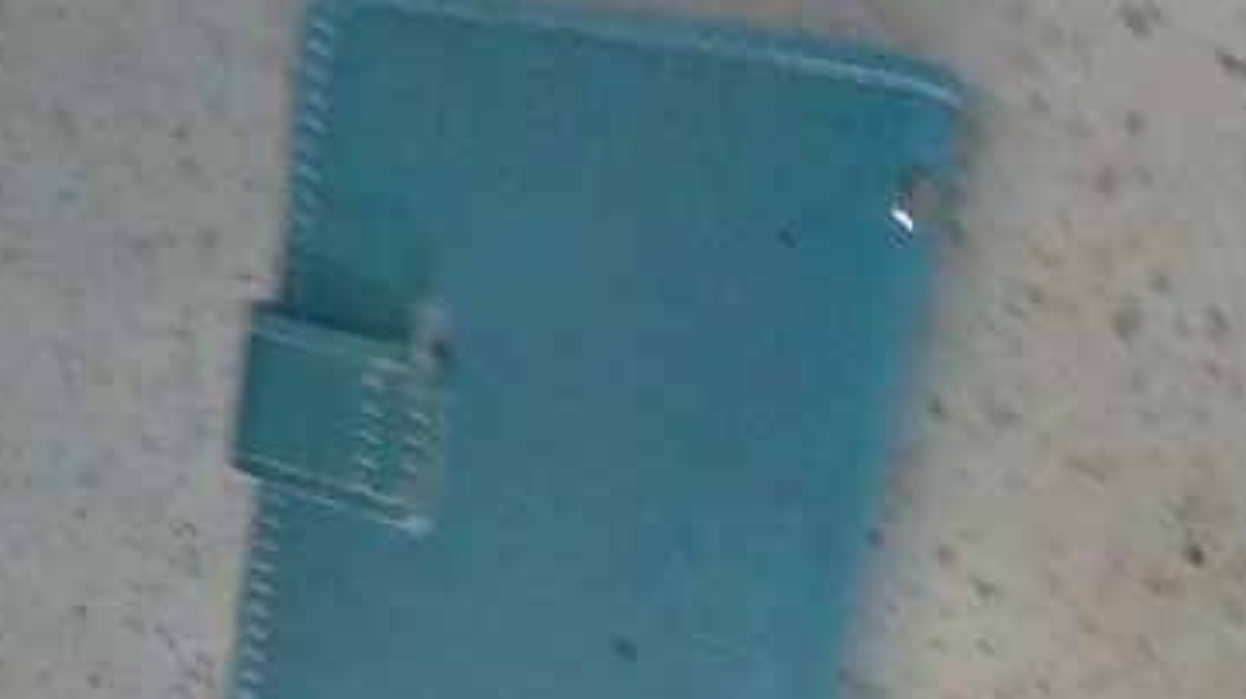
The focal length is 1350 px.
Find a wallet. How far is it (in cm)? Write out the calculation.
Position in the image: (579, 352)
Edges: (242, 391), (880, 502)
Apparent size = sqrt((880 - 242)^2 + (502 - 391)^2) = 648 px
Real size ≈ 7.9 cm
Depth = focal length * real size / apparent size = 1350 * 7.9 / 648 = 16.5 cm
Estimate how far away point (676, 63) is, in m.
0.150
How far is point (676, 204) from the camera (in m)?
0.151
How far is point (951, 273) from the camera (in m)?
0.167
